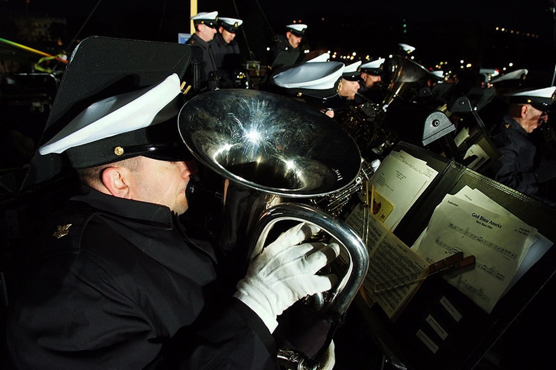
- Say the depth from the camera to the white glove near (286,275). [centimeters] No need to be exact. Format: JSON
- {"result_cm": 75}
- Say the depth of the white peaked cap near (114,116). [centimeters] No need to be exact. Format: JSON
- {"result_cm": 67}
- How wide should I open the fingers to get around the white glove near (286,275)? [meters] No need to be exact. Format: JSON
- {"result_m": 0.11}
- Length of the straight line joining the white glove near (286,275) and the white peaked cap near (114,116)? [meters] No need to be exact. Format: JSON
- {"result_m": 0.38}
